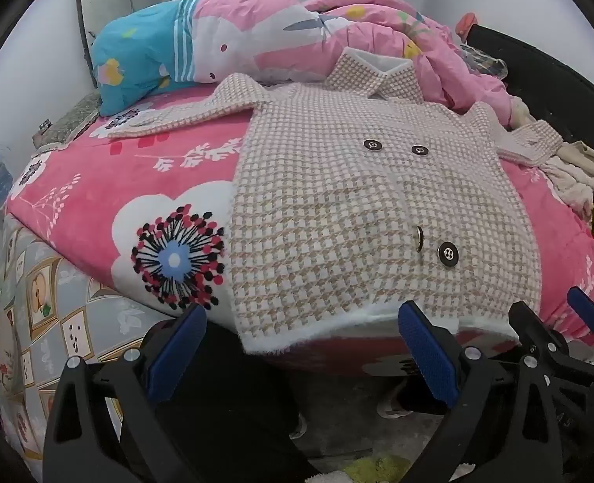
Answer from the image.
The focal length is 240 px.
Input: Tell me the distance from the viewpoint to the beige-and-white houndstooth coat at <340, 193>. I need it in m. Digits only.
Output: 0.251
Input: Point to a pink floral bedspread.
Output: <105, 185>
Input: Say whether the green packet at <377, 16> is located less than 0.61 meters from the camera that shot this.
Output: Not in view.
